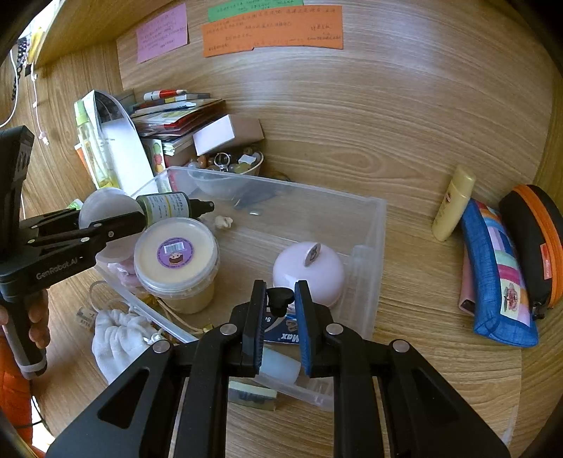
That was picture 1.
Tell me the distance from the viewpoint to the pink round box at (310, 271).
approx. 0.163 m
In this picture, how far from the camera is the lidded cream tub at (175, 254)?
approx. 0.147 m
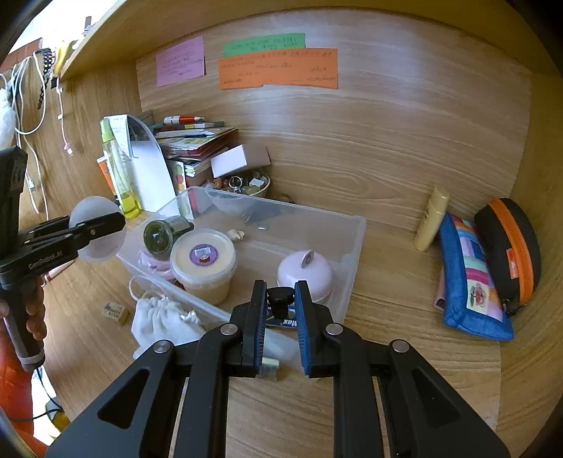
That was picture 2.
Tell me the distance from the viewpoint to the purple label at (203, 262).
approx. 0.198 m
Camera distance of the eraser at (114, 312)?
approx. 0.206 m
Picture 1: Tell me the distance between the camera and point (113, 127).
approx. 0.237 m
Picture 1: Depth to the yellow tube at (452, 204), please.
approx. 0.200 m
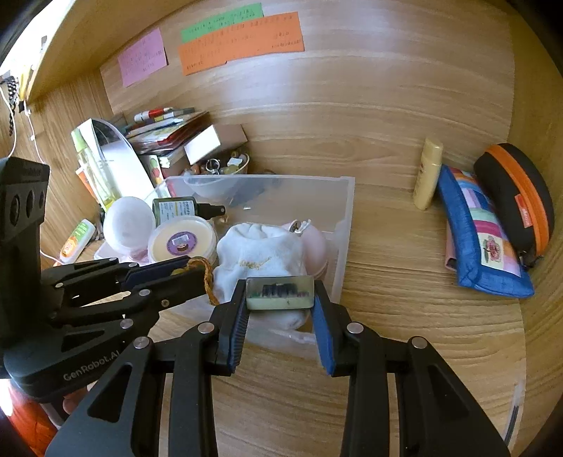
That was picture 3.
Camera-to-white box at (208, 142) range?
approx. 0.280 m
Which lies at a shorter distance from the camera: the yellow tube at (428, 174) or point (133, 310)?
point (133, 310)
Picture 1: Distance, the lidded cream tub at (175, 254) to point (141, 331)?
approx. 0.062 m
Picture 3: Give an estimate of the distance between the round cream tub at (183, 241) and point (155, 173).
approx. 0.191 m
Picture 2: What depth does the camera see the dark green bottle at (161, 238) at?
approx. 0.206 m
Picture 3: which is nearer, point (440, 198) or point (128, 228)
point (128, 228)
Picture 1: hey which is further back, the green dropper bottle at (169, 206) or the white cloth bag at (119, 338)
the green dropper bottle
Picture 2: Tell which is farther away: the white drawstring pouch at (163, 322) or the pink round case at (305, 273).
the pink round case
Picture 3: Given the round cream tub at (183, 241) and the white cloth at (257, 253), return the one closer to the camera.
the white cloth
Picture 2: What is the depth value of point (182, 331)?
approx. 0.149 m
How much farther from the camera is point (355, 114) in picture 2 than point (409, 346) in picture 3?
0.201 m
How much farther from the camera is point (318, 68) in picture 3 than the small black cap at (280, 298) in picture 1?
0.106 m
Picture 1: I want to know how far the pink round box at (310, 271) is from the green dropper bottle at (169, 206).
approx. 0.142 m
